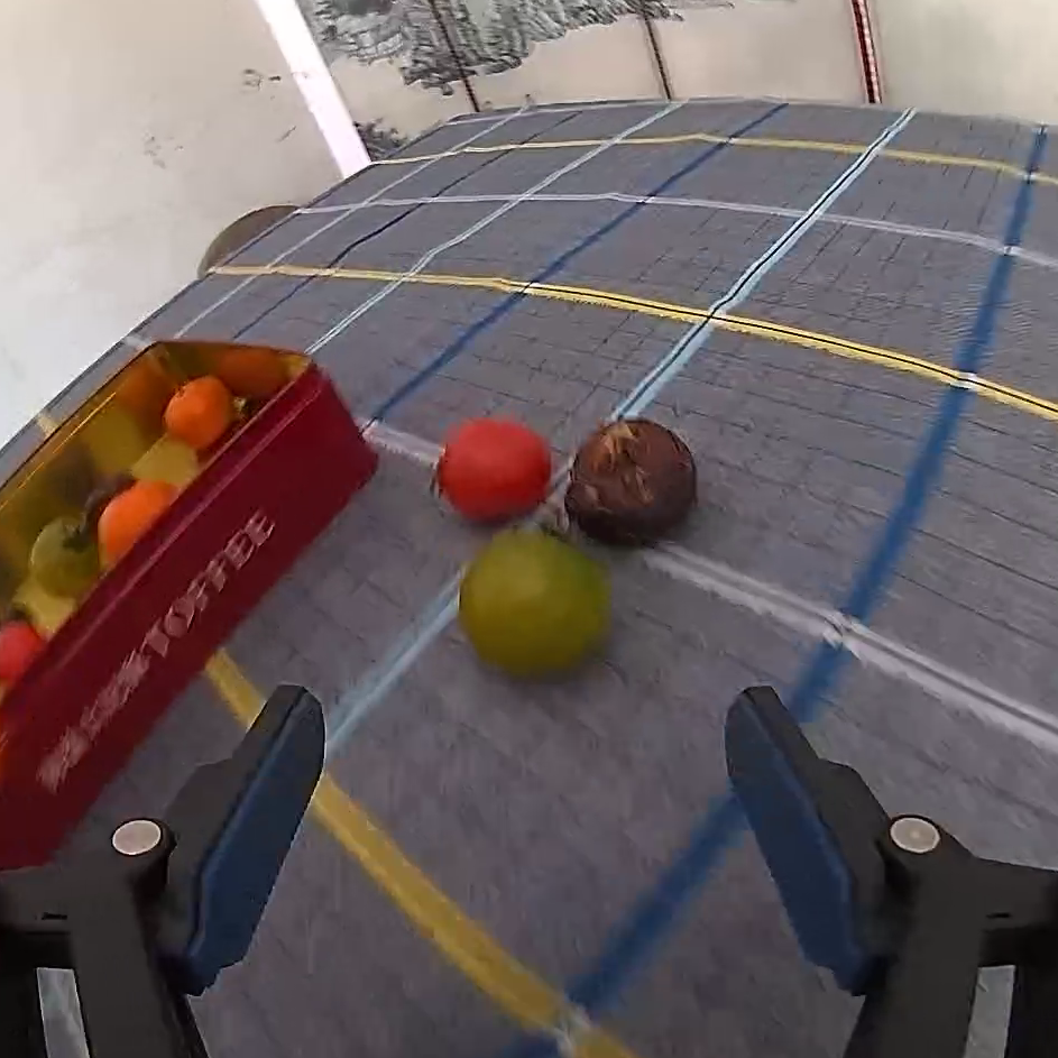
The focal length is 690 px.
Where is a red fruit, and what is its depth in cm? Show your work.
Location: (491, 468)
Opposite edges: (477, 525), (512, 419)
Size in pixels = √((512 − 477)² + (525 − 419)²) = 112 px
True size ≈ 3.4 cm
Distance = focal length × true size ÷ size in pixels = 690 × 3.4 ÷ 112 = 20.9 cm
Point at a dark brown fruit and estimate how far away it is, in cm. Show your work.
Location: (632, 480)
Opposite edges: (568, 483), (697, 483)
Size in pixels = 697 − 568 = 129 px
True size ≈ 3.6 cm
Distance = focal length × true size ÷ size in pixels = 690 × 3.6 ÷ 129 = 19.3 cm
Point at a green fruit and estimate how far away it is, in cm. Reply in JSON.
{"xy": [534, 601], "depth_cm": 15.5}
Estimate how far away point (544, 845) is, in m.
0.141
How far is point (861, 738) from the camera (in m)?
0.134
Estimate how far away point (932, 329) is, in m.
0.216
